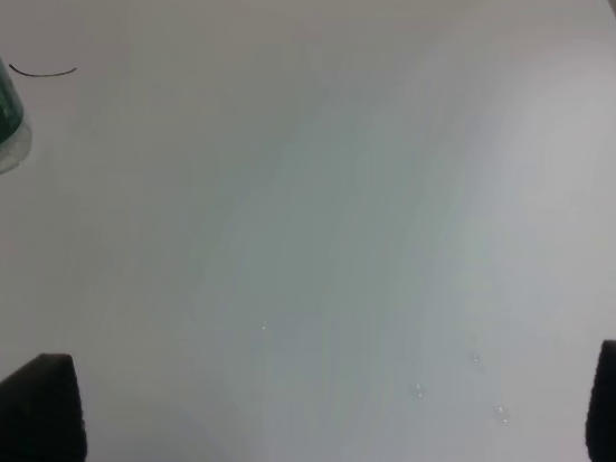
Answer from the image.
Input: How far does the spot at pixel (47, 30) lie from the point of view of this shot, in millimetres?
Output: 526 millimetres
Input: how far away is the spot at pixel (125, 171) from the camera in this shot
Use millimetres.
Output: 438 millimetres
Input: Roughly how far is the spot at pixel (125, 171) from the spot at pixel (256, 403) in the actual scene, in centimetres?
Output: 18.2 centimetres
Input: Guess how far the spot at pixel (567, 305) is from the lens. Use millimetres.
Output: 374 millimetres
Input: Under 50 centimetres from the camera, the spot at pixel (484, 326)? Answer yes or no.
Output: Yes
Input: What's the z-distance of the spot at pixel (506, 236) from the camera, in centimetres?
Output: 40.4 centimetres
